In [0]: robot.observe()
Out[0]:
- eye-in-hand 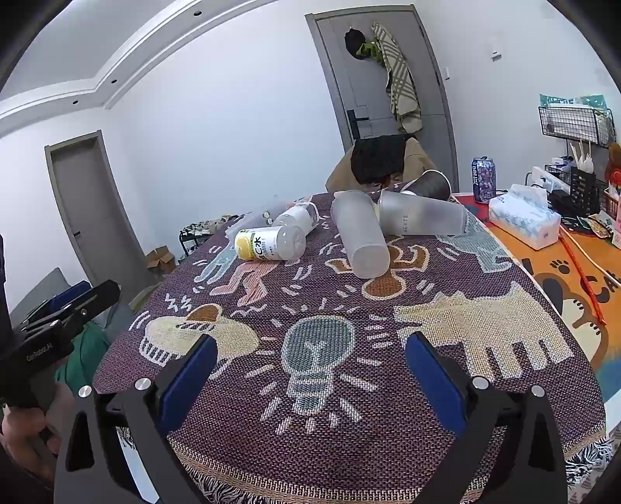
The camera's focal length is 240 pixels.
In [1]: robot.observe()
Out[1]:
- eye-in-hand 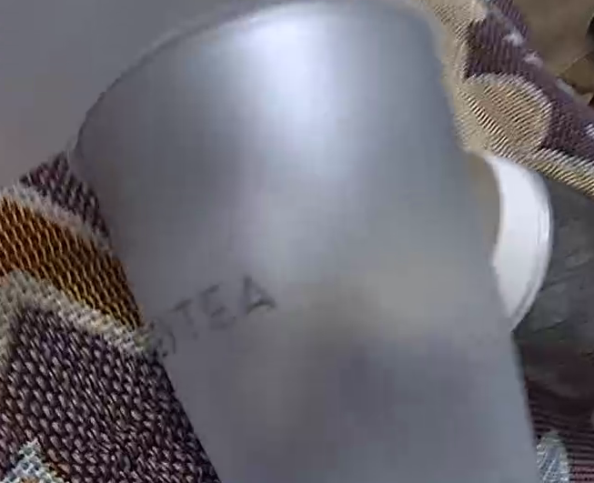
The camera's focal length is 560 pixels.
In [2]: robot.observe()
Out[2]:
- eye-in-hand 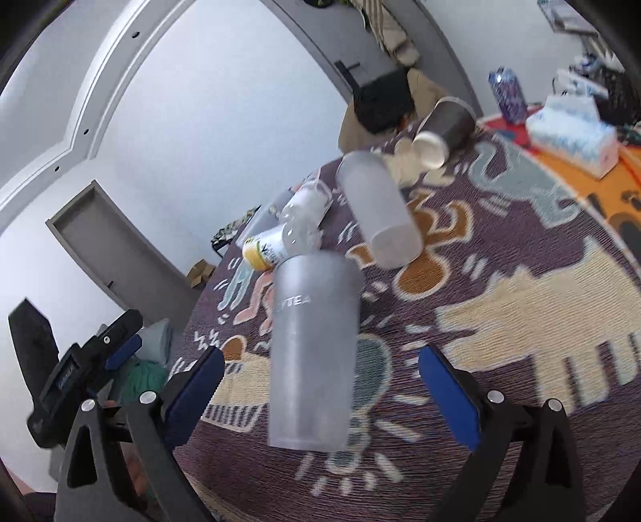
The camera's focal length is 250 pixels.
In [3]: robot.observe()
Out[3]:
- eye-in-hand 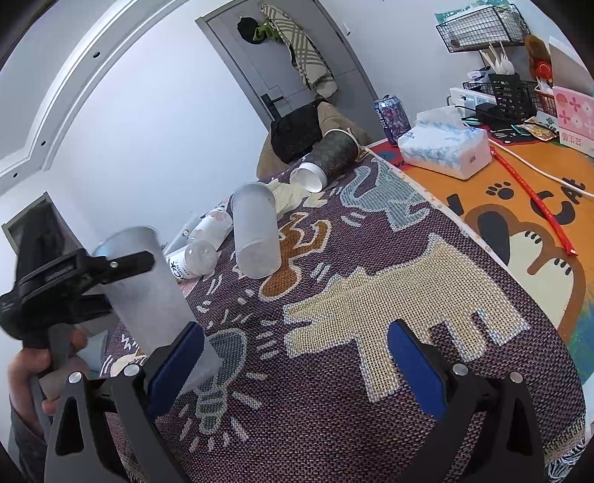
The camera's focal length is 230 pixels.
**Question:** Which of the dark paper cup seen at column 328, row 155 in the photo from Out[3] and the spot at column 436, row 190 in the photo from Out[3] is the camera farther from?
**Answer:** dark paper cup seen at column 328, row 155 in the photo from Out[3]

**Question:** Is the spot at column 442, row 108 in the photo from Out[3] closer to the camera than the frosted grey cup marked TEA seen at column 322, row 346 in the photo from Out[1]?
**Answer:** No

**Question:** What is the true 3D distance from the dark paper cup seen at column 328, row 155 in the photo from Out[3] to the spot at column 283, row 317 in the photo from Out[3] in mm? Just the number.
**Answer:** 327

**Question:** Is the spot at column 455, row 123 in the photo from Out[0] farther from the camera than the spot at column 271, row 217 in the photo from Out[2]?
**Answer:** Yes

